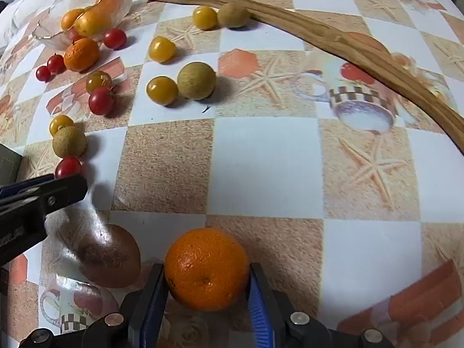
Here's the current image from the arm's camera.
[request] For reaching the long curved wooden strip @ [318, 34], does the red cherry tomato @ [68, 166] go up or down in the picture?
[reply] up
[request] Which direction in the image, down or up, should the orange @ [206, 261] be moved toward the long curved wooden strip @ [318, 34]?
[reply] up
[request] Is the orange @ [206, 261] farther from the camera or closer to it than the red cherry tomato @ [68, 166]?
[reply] closer
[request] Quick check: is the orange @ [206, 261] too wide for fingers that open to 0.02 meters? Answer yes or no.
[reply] yes
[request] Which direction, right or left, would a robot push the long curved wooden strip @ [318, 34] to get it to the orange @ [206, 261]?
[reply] left
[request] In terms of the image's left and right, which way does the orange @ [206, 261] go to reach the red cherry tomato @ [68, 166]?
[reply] left
